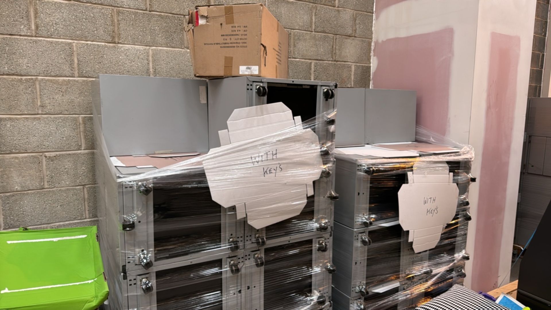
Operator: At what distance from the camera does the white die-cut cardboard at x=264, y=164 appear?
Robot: 1.69 m.
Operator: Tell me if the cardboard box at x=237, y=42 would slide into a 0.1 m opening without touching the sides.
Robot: No.
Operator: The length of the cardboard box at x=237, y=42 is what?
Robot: 0.42 m.
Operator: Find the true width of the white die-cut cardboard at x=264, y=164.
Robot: 0.43 m.
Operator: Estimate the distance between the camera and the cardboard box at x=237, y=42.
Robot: 1.75 m.
